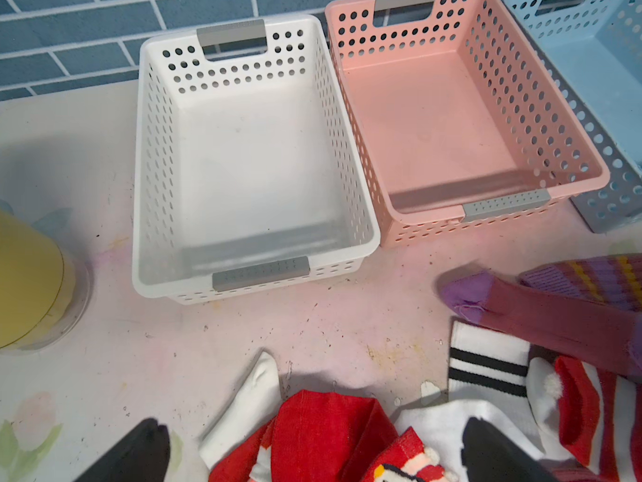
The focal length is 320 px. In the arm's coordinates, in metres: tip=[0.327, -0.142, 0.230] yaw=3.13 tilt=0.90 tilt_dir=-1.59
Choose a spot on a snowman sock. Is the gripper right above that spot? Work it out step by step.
Snowman sock: at (325, 433)
Spot straight below the gripper: (313, 406)
Offset right in the image ≈ 0.009 m
Offset up in the image ≈ -0.019 m
Image right, in the arm's axes = (cos(yaw), sin(yaw)) = (cos(3.13), sin(3.13)) = (-1.000, 0.012)
Image up, in the arm's axes = (-sin(yaw), cos(yaw)) = (-0.012, -1.000)
Move = offset right * image right + offset up * image up = 0.009 * (-1.000, 0.012) + (-0.019) * (-0.012, -1.000) = (-0.009, 0.019) m
Goal = tip + move = (0.327, -0.142) + (-0.009, 0.019) = (0.318, -0.123) m
Length of the move = sqrt((-0.009)^2 + 0.019^2) = 0.021 m
Lined up (within 0.02 m)? 0.021 >= 0.02, so no
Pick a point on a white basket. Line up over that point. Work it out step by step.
White basket: at (261, 274)
Spot straight below the gripper: (313, 406)
Offset right in the image ≈ -0.043 m
Offset up in the image ≈ 0.093 m
Image right, in the arm's axes = (cos(yaw), sin(yaw)) = (cos(3.13), sin(3.13)) = (-1.000, 0.012)
Image up, in the arm's axes = (-sin(yaw), cos(yaw)) = (-0.012, -1.000)
Move = offset right * image right + offset up * image up = -0.043 * (-1.000, 0.012) + 0.093 * (-0.012, -1.000) = (0.042, -0.094) m
Goal = tip + move = (0.327, -0.142) + (0.042, -0.094) = (0.369, -0.236) m
Length of the move = sqrt(0.042^2 + (-0.094)^2) = 0.103 m
Lined up already (within 0.02 m)? 0.103 >= 0.02, so no
